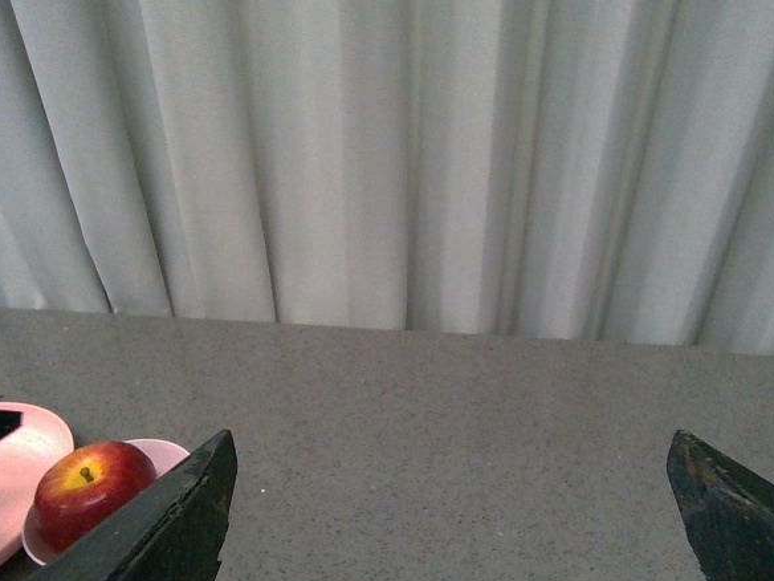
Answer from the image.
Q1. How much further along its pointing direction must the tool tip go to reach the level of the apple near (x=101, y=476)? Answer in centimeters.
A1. 18.3 centimeters

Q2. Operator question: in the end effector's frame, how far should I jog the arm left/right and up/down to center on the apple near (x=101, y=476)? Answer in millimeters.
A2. Left by 213 millimeters and down by 202 millimeters

